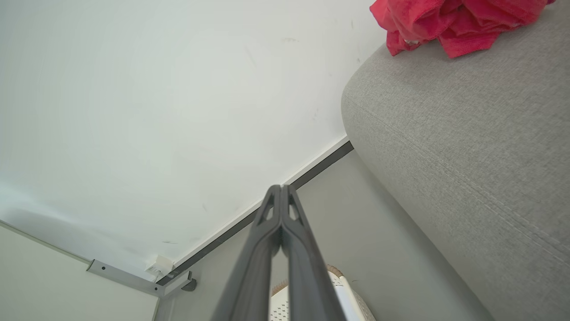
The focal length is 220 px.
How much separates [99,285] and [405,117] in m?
1.081

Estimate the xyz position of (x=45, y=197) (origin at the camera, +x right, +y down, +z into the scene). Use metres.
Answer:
(-0.888, 0.073, 0.759)

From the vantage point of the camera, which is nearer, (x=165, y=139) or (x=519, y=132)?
(x=519, y=132)

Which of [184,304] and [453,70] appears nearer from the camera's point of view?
[453,70]

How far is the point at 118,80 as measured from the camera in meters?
0.591

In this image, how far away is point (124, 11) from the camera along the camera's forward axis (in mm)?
505

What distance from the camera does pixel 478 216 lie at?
0.594 feet

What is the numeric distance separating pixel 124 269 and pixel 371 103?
1.283 meters

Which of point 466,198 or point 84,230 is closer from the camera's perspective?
point 466,198

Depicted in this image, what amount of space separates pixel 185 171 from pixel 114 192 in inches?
11.37

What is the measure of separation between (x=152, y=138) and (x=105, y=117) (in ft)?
0.451

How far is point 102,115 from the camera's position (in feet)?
2.083

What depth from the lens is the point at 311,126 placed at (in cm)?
74.6

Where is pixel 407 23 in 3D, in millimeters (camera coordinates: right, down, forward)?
(122, -152, 206)

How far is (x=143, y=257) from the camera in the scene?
101.2 cm

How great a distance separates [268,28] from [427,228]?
591 mm

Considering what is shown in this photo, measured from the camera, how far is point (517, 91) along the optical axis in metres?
0.173

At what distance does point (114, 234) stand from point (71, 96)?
57.9cm

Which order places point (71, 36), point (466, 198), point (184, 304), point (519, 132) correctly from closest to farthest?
point (519, 132) → point (466, 198) → point (71, 36) → point (184, 304)

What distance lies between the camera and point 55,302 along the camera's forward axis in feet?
2.086

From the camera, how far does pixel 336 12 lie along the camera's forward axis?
56.6 centimetres

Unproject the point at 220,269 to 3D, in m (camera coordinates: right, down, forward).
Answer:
(-0.265, 0.380, 0.903)

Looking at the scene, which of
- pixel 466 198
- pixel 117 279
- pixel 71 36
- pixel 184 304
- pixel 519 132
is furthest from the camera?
pixel 184 304
